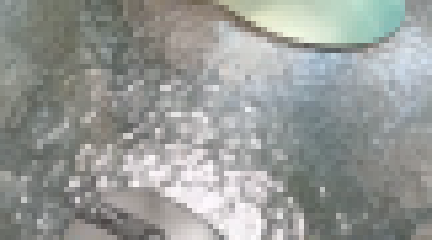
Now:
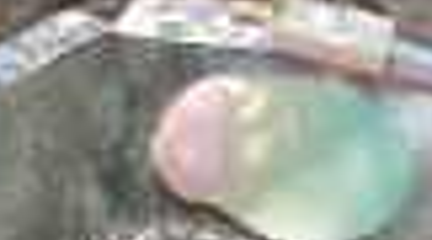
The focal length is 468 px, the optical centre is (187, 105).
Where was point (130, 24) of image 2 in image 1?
out of view
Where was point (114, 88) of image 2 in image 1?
out of view
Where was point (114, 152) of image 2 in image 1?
out of view
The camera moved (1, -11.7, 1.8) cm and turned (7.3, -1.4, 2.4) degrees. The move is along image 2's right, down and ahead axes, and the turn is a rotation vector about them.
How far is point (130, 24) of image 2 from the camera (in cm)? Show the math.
In image 1: out of view, so can't triangulate
Depth ~ 64.1 cm
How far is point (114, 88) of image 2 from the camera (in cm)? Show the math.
In image 1: out of view, so can't triangulate
Depth ~ 51.5 cm
